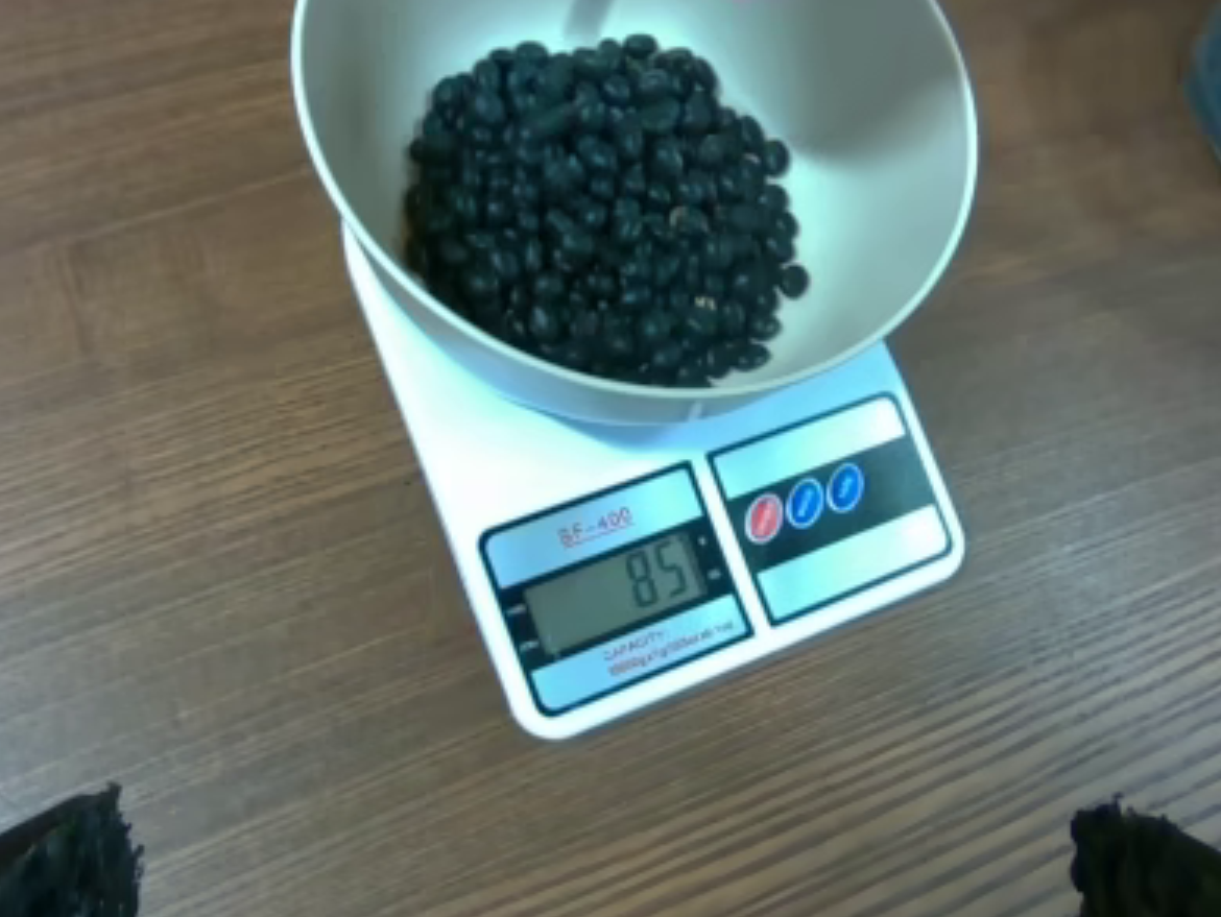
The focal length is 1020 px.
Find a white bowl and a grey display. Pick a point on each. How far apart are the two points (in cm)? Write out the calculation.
White bowl: pixel (831, 48), depth ≈ 29.6 cm
Grey display: pixel (643, 580), depth ≈ 29.5 cm
Difference in the image plane ≈ 16.5 cm
Depth difference = 29.6 - 29.5 = 0.1 cm
Distance = sqrt(difference in the image plane^2 + depth difference^2) = sqrt(16.5^2 + 0.1^2) = 16.5 cm
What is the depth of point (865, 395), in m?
0.321
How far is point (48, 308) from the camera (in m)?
0.303
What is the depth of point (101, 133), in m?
0.321
